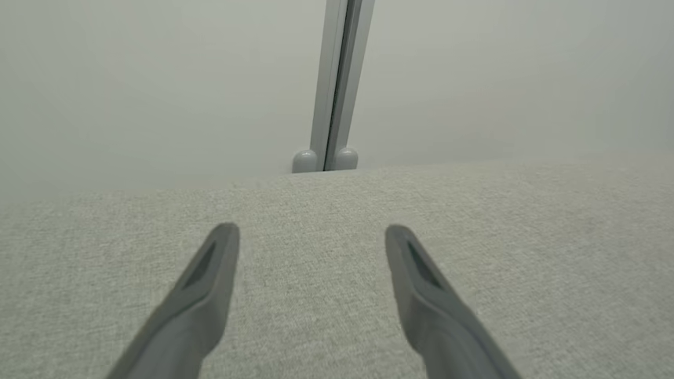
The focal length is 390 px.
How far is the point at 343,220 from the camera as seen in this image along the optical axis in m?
0.238

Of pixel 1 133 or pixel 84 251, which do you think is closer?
pixel 84 251

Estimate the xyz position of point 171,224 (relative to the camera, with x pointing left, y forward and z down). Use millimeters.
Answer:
(97, 220, 20)

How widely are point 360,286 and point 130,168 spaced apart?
0.445 m

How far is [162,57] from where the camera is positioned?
461mm

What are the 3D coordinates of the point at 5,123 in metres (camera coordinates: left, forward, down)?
(0.390, 0.433, -0.078)

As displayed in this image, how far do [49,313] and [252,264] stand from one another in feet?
0.289

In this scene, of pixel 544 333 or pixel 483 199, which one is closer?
pixel 544 333

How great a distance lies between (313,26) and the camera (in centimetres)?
50.9

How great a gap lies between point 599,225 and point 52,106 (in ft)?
1.841

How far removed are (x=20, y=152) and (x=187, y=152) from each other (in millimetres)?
198

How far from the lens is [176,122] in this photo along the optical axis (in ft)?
1.660

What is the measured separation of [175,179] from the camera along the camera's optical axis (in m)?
0.543

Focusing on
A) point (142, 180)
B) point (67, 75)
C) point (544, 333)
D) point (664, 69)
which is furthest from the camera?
point (664, 69)

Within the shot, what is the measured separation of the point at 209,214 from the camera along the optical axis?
0.233 meters

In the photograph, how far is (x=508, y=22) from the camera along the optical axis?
0.606 metres

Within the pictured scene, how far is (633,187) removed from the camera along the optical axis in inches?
13.56

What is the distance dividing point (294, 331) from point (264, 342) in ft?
0.043

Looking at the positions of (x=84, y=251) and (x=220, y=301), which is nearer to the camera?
(x=220, y=301)

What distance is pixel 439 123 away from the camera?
0.666m

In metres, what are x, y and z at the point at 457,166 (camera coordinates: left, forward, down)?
(-0.108, 0.354, -0.020)

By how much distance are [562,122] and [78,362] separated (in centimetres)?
84.4

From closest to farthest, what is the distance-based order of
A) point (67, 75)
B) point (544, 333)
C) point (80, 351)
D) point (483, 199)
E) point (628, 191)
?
1. point (80, 351)
2. point (544, 333)
3. point (483, 199)
4. point (628, 191)
5. point (67, 75)
